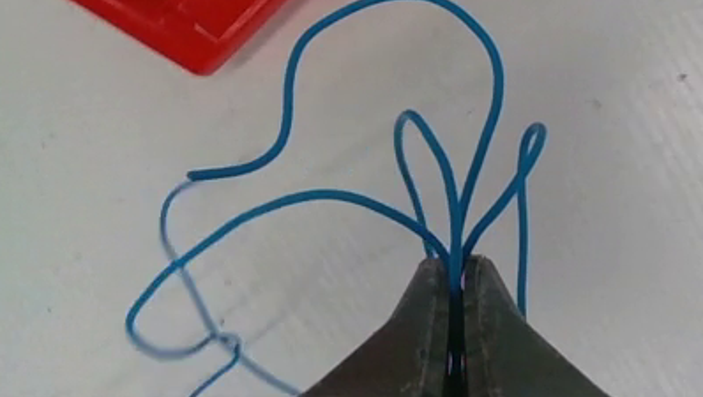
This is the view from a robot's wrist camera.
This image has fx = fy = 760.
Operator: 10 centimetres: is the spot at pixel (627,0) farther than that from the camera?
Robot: yes
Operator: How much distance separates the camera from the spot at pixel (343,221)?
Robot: 29.2 centimetres
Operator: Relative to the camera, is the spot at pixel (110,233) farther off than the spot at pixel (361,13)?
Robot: yes
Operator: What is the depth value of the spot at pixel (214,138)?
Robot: 30.4 centimetres
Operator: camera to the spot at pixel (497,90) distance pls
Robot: 26.7 centimetres
